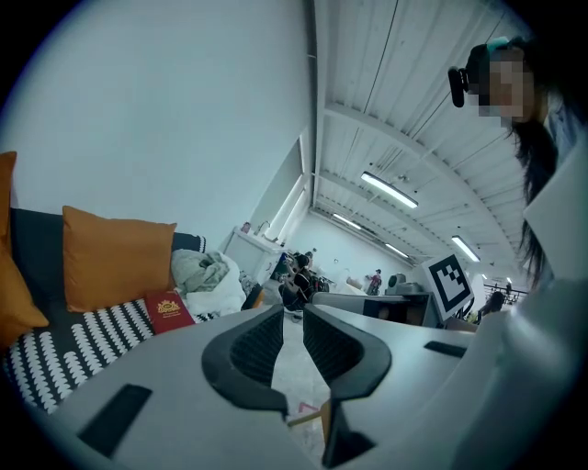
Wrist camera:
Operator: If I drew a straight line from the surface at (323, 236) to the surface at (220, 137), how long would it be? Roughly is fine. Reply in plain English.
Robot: About 432 cm, straight-line.
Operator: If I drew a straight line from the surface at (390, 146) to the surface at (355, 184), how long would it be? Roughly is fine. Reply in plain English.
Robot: About 145 cm, straight-line.
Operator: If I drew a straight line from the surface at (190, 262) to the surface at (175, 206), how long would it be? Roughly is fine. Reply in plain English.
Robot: About 37 cm, straight-line.
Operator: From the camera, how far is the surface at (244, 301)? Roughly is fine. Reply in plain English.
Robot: Close to 89 cm.
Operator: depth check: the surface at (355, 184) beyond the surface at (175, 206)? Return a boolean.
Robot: true
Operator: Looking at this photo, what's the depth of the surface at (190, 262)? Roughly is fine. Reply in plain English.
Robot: Its depth is about 72 cm.
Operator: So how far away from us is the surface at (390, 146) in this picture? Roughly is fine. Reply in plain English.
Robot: 162 cm from the camera.
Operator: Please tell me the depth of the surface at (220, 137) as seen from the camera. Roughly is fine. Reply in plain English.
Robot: 75 cm.
